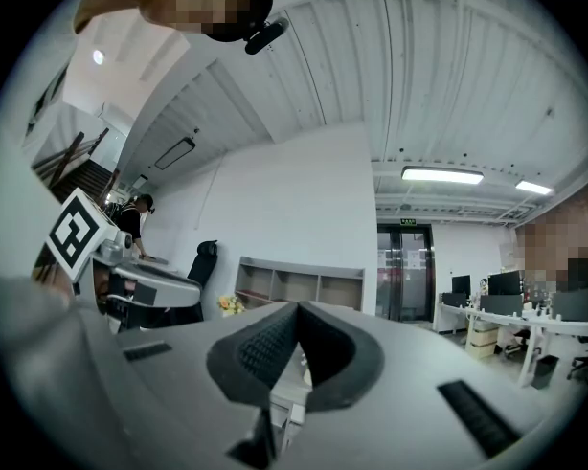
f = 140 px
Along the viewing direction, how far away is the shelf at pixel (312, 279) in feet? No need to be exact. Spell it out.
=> three feet
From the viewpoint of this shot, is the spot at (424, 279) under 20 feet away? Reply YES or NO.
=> YES
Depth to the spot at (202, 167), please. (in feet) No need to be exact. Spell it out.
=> seven feet
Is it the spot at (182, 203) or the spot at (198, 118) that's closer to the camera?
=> the spot at (198, 118)
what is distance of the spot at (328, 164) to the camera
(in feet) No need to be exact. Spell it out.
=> four feet
